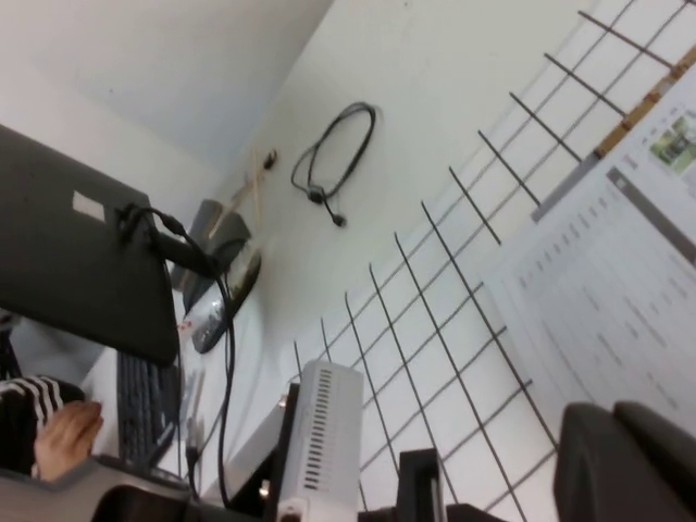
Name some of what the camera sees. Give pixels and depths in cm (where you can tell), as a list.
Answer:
- white box (321,436)
- laptop (76,250): 74.7 cm
- coiled black cable (337,151)
- page (610,294): 37.4 cm

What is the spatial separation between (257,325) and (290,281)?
0.248 feet

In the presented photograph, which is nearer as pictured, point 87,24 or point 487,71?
point 487,71

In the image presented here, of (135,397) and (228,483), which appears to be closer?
(228,483)

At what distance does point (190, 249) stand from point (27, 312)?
11.89 inches

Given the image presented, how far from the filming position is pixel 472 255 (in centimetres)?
52.4

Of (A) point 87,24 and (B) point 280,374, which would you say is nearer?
(B) point 280,374

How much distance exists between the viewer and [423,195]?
24.49 inches

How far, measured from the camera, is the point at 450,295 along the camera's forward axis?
525mm

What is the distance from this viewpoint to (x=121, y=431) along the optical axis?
101.8 cm

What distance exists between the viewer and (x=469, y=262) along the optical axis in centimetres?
52.4

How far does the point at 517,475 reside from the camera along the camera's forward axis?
0.400 meters

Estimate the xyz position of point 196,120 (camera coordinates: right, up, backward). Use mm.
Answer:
(-306, 318, -1357)

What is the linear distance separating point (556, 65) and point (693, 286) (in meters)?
0.273

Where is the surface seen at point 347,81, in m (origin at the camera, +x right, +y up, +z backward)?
(0.002, 0.262, -0.892)

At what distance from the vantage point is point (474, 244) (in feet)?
1.731

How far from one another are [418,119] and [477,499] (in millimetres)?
409

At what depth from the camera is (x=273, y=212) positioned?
3.031 ft
